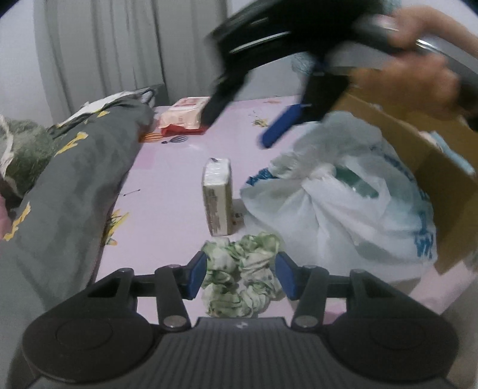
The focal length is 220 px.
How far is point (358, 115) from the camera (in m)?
0.30
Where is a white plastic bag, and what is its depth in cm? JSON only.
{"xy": [343, 191], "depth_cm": 17.7}
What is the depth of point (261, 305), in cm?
17.3
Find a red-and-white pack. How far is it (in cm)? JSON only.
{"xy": [183, 115], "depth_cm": 47.7}
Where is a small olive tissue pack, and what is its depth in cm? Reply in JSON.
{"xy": [217, 196], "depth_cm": 21.9}
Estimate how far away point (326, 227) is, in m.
0.17
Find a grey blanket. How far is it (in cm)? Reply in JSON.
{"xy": [78, 179], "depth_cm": 26.4}
